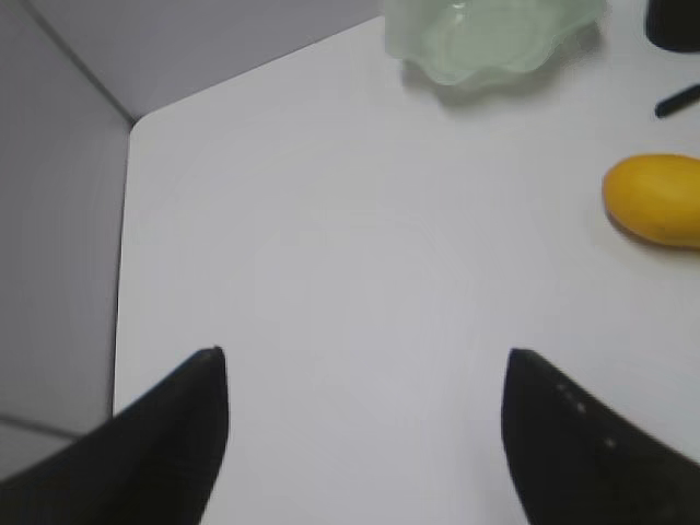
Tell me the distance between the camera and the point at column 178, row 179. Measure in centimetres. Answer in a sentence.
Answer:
In camera coordinates, the point at column 178, row 179 has a depth of 59.7 cm.
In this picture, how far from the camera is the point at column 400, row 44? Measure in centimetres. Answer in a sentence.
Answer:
In this image, the depth of the point at column 400, row 44 is roughly 52.4 cm.
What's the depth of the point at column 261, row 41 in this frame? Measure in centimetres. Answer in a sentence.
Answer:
The camera's distance to the point at column 261, row 41 comes out to 63.1 cm.
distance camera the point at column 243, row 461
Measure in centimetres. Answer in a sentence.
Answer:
Looking through the camera, the point at column 243, row 461 is about 41.4 cm away.
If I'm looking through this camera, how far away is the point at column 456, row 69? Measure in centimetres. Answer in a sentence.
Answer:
The scene depth at the point at column 456, row 69 is 50.7 cm.
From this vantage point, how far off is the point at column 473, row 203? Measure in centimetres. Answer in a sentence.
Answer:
In camera coordinates, the point at column 473, row 203 has a depth of 46.0 cm.
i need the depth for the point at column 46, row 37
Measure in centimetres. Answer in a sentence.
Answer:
The range from the camera to the point at column 46, row 37 is 56.0 cm.
